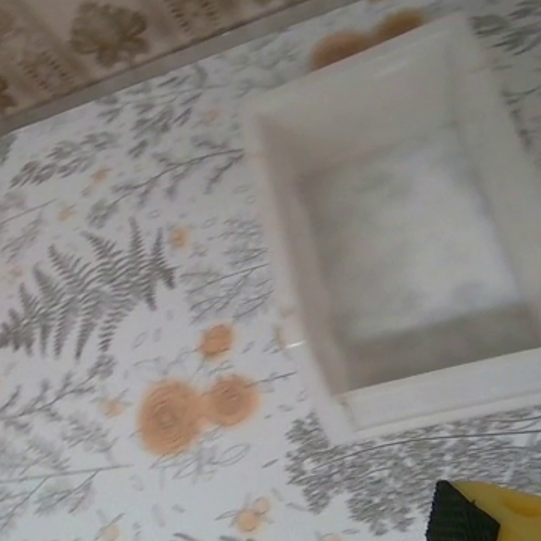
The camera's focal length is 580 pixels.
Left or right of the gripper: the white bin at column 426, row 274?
right
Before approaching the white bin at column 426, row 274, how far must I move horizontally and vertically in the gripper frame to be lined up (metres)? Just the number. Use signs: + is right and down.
[0.129, 0.057]
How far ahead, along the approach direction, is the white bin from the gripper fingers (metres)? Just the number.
0.225
